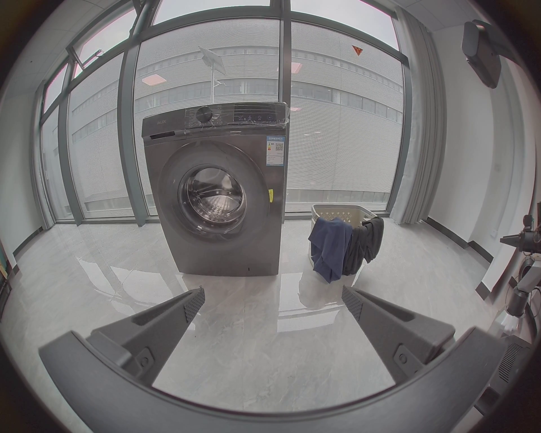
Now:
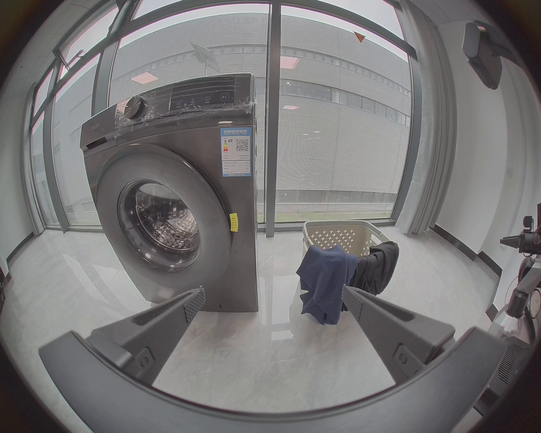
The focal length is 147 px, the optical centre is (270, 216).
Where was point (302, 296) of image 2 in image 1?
[312, 258]
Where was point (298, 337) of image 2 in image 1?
[310, 294]
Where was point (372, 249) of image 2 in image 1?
[363, 223]
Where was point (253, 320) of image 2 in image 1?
[274, 281]
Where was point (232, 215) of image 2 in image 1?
[270, 190]
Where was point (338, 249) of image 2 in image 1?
[338, 219]
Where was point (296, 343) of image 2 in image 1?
[309, 299]
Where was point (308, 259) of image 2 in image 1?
[317, 227]
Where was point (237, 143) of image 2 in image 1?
[276, 145]
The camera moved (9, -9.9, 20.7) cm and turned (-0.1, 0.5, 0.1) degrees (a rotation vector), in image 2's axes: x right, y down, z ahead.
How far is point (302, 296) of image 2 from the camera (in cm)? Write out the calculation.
Match in image 1: (312, 258)
Lens distortion: too large to triangulate
Estimated depth ≈ 52.4 cm
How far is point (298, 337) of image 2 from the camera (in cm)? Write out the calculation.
Match in image 1: (310, 294)
Lens distortion: too large to triangulate
Estimated depth ≈ 49.1 cm
